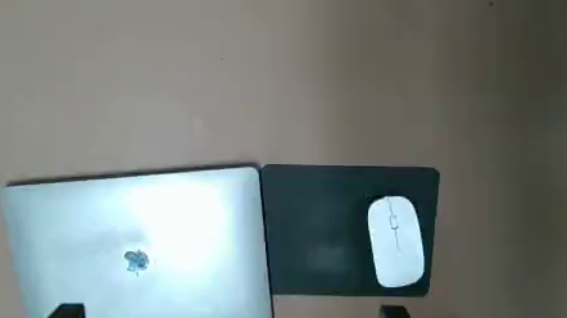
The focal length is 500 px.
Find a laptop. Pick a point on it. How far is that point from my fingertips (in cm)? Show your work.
Where the fingertips would meet: at (236, 312), depth ≈ 15.6 cm
Laptop: at (162, 251), depth ≈ 59.6 cm
Forward = object depth - fingertip depth = 59.6 - 15.6 = 44.0 cm
Right of the fingertips ≈ -11.2 cm
Down from the fingertips ≈ 7.1 cm
Distance = √(forward² + right² + down²) = √(44.0² + (-11.2)² + 7.1²) = 46.0 cm
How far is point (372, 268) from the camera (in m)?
0.603
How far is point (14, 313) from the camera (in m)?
0.624
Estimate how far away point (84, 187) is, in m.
0.581
